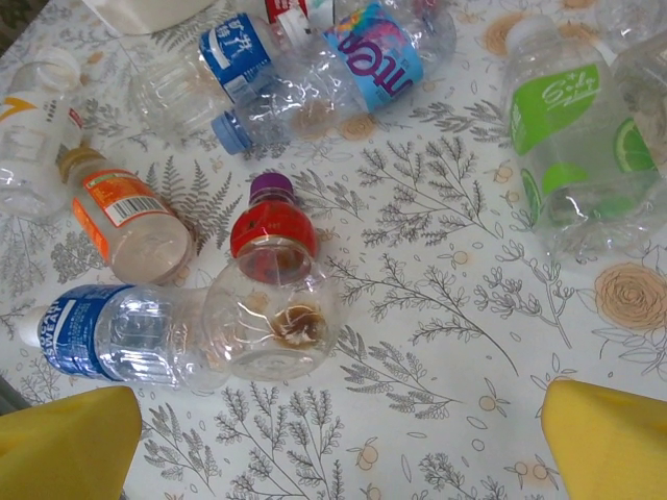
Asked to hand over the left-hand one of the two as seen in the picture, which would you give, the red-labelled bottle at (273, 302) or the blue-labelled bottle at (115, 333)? the blue-labelled bottle
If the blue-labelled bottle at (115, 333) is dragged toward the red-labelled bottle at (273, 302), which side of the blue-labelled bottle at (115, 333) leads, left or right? right
